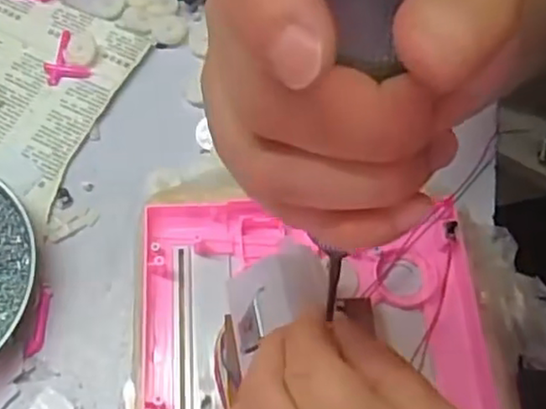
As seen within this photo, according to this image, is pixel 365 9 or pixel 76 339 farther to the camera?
pixel 76 339

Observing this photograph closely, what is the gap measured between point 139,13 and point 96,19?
0.099ft

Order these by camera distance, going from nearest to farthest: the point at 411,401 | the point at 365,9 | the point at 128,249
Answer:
the point at 365,9 → the point at 411,401 → the point at 128,249

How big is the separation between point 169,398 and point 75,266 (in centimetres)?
10.1

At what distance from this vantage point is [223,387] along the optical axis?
320 mm

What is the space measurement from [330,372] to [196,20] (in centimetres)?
30.1

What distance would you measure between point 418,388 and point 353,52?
135mm

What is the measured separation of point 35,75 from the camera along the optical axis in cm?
41.9

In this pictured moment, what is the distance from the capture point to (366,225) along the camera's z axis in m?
0.170

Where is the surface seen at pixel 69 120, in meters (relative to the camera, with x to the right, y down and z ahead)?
(-0.129, -0.054, 0.406)

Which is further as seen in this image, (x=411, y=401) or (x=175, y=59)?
(x=175, y=59)

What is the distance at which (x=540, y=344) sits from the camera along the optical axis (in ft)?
1.166

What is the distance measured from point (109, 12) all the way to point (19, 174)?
0.439ft

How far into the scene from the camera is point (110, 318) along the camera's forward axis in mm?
360

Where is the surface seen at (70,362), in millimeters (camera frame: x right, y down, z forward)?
(-109, 85, 347)

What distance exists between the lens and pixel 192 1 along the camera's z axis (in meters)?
0.442

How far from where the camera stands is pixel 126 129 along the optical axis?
407 millimetres

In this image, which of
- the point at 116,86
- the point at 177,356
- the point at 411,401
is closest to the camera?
the point at 411,401

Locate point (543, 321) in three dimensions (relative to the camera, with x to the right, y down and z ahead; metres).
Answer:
(0.135, 0.059, 0.359)

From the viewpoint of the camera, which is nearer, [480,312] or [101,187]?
[480,312]

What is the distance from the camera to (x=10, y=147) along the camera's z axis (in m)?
0.396

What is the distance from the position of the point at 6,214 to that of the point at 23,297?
0.048 metres

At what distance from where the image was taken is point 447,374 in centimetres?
33.2
